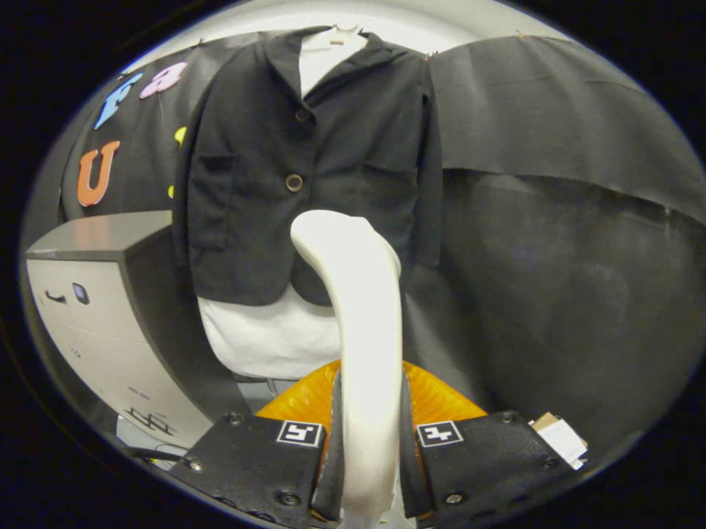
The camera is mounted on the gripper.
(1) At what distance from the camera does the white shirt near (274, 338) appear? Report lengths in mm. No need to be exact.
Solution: ~355 mm
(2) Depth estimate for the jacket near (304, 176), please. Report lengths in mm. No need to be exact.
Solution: ~301 mm
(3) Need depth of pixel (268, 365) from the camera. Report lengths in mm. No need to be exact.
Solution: ~366 mm
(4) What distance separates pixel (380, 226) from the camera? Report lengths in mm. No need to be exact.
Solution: ~357 mm
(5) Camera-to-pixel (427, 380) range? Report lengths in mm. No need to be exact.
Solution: ~107 mm
